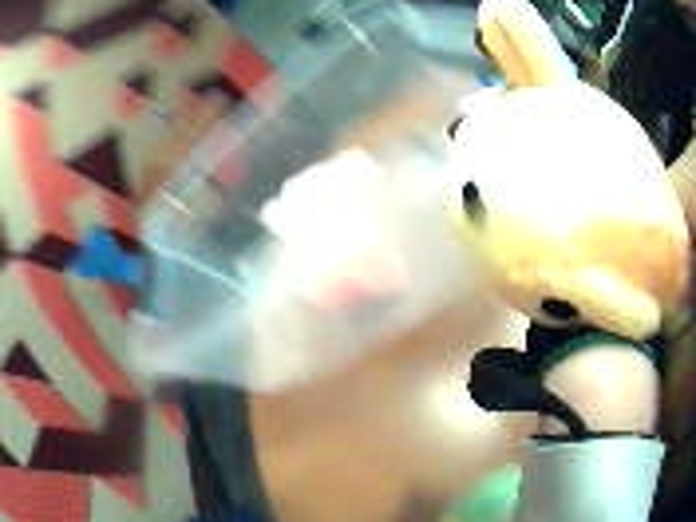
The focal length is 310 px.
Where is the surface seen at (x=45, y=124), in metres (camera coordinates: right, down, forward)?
(-2.156, -1.075, 1.398)

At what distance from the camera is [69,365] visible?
3.860 feet

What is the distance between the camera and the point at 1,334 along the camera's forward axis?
853mm

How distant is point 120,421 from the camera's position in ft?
4.133

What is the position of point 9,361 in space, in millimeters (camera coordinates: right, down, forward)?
(-1556, 528, 821)

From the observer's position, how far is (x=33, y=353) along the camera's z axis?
98.7 cm

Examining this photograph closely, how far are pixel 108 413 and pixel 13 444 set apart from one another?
632 mm

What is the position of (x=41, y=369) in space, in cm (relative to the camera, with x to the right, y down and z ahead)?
(-150.0, 59.9, 98.0)

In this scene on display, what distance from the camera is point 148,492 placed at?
3.477 feet

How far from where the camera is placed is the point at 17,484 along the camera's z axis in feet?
1.655

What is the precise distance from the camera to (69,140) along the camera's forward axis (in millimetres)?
1579

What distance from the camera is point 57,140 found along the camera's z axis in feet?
4.921

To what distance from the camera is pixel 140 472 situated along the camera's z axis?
1.121 meters
